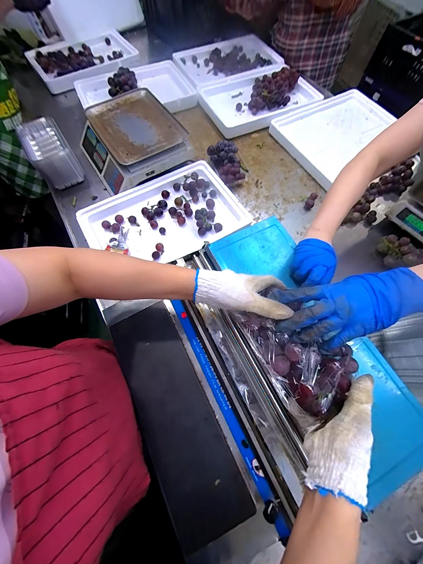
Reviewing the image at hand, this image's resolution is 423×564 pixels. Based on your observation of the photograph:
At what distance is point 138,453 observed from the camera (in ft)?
1.068

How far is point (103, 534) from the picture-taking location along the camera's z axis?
0.684 ft

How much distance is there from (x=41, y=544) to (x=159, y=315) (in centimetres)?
32.5

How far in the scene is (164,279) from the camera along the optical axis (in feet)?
0.994

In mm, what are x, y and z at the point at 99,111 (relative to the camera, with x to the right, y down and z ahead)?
(-408, -621, 790)

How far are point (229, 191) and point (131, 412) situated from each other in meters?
0.644

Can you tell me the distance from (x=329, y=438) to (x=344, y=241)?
608 mm

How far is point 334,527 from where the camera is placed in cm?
21.0

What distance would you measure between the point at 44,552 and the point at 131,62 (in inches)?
69.38

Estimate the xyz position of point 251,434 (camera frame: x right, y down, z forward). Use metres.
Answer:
(0.060, 0.230, 0.326)

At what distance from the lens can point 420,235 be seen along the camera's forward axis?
2.100 feet

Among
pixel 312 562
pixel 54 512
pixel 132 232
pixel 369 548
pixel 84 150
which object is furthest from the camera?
pixel 84 150

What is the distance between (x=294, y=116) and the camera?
0.919 metres

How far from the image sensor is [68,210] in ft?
2.486

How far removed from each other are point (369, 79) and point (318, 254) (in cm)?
214.5

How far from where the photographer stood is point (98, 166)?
0.778m

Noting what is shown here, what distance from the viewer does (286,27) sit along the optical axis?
1.006 m

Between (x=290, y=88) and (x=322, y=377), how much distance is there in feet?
4.125

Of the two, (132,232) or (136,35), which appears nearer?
(132,232)

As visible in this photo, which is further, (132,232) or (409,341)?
(132,232)

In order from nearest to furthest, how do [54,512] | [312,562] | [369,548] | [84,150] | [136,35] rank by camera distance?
1. [54,512]
2. [312,562]
3. [369,548]
4. [84,150]
5. [136,35]

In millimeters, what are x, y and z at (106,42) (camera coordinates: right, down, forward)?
(-614, -1401, 1272)
